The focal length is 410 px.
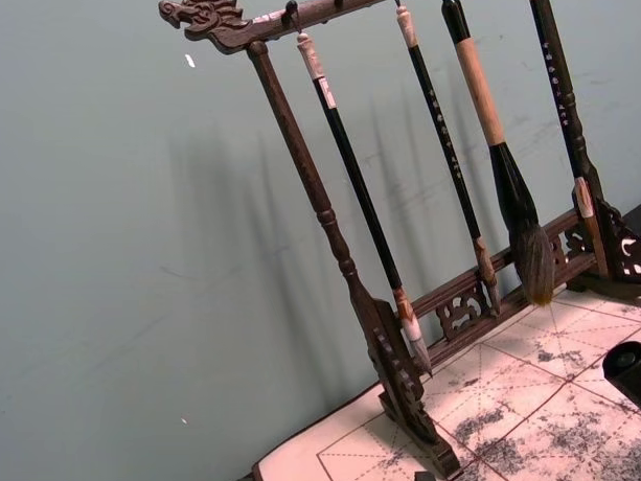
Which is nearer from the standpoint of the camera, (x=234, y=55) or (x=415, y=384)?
(x=415, y=384)

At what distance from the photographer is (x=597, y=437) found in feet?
0.836

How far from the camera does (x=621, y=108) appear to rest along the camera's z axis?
1.488 feet

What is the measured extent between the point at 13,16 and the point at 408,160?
1.080ft

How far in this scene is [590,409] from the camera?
27.3cm

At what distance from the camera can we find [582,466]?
0.797 feet

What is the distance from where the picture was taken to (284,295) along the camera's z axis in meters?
0.384

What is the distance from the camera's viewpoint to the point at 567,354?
1.046 ft

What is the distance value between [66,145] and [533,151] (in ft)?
1.451

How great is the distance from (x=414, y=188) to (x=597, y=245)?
0.539 ft

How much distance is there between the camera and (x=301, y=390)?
0.394 meters

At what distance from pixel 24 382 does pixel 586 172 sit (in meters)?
0.484

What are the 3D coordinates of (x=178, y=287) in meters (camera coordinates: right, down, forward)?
(-0.124, 0.041, 0.359)

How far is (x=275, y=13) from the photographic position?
24.7 cm

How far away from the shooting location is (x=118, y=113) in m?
0.324

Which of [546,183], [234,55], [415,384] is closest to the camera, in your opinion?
[415,384]

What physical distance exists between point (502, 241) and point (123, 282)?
1.191 ft

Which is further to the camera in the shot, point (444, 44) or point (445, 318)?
point (444, 44)

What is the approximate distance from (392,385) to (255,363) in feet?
0.502

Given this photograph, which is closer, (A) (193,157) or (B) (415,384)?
(B) (415,384)

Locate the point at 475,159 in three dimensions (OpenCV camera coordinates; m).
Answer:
(0.156, -0.082, 0.414)

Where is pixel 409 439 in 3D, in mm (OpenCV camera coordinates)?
(67, 151, 308)

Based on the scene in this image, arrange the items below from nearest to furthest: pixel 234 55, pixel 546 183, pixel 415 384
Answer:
pixel 415 384, pixel 234 55, pixel 546 183
